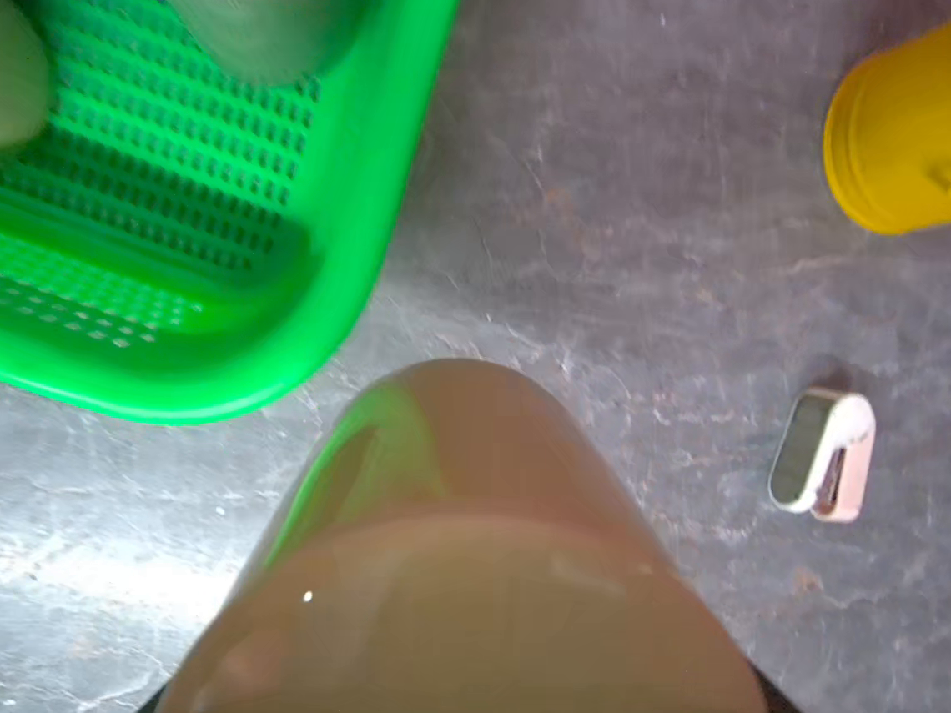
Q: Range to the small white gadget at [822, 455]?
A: 29.6 cm.
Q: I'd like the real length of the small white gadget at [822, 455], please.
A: 6.3 cm.
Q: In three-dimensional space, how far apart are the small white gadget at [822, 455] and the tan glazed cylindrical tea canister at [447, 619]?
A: 30.5 cm.
